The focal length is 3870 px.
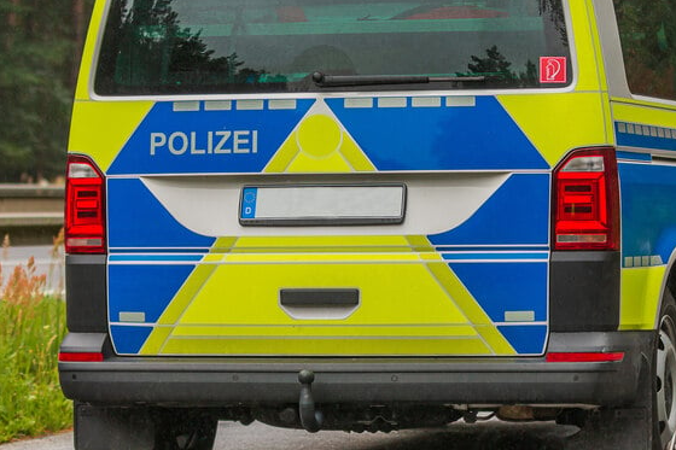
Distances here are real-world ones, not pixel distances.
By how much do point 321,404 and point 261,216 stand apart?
69 cm

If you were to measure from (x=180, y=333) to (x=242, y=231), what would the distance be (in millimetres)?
434

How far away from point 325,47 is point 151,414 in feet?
6.06

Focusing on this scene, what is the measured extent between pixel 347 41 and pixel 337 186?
0.53 metres

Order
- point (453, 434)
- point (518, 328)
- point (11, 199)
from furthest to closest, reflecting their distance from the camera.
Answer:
point (11, 199)
point (453, 434)
point (518, 328)

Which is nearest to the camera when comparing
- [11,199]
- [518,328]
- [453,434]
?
[518,328]

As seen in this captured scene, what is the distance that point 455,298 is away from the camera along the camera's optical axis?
1311 centimetres

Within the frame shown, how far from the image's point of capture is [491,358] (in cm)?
1308

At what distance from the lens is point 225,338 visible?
1347 centimetres

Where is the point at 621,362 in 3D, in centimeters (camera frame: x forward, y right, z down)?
(1311, 96, 47)

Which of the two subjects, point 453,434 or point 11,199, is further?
point 11,199

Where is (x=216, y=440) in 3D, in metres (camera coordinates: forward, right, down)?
(18.96, -0.59, 1.06)

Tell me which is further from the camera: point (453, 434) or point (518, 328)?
point (453, 434)

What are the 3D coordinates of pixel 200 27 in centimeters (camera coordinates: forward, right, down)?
(1381, -49, -71)

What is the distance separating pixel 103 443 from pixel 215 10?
68.3 inches

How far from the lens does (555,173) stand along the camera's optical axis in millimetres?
12995

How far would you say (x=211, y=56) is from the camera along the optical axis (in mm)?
13745

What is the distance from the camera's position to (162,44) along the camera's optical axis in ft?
45.6

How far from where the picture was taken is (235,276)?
13.4 m

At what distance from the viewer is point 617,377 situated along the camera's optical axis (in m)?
13.1

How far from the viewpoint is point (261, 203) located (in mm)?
13447

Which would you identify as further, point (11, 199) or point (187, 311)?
point (11, 199)

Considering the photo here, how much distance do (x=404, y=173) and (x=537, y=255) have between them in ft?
1.81
